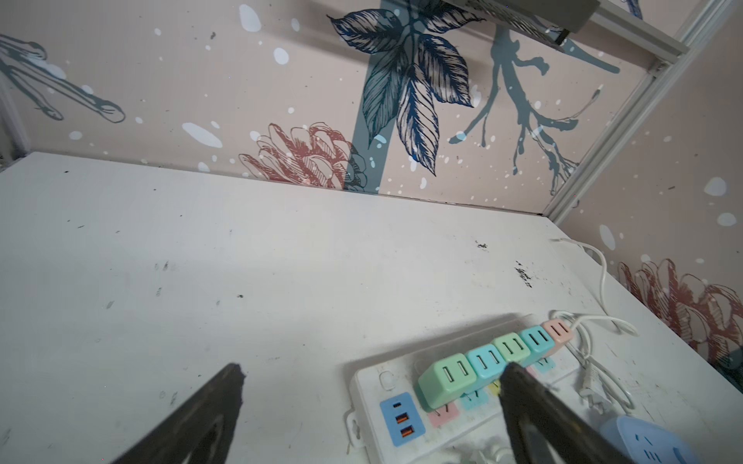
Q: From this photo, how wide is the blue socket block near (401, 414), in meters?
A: Probably around 0.031 m.
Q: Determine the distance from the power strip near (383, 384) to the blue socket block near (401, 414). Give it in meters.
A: roughly 0.028 m
